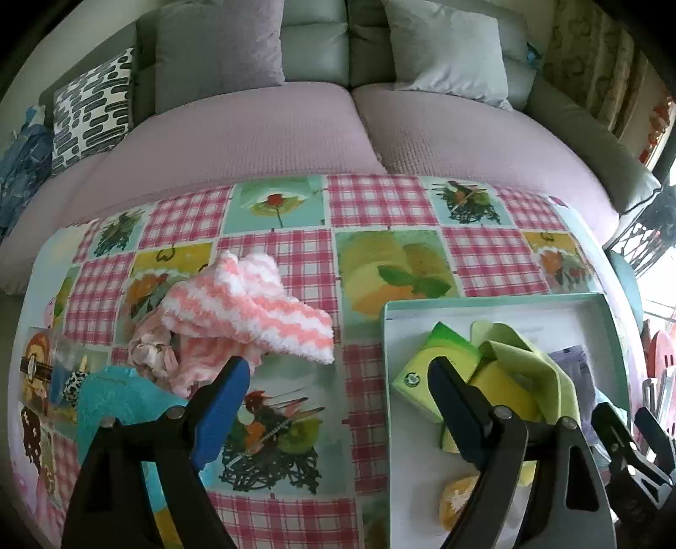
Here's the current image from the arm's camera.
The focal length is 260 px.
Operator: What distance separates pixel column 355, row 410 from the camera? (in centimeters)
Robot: Pixel column 355, row 410 appears at a camera distance of 17.9 centimeters.
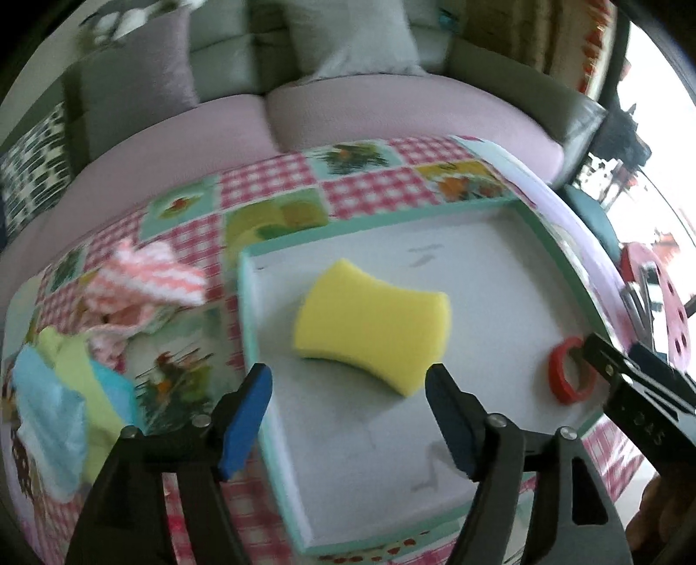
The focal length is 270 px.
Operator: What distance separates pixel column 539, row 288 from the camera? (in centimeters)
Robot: Pixel column 539, row 288 appears at a camera distance of 21.1 centimeters.
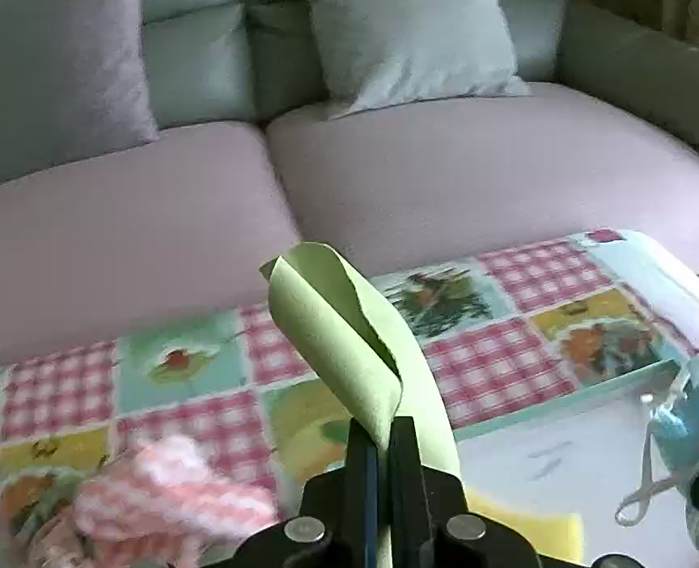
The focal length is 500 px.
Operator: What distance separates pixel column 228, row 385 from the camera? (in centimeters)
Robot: Pixel column 228, row 385 appears at a camera distance of 39.0 centimeters.
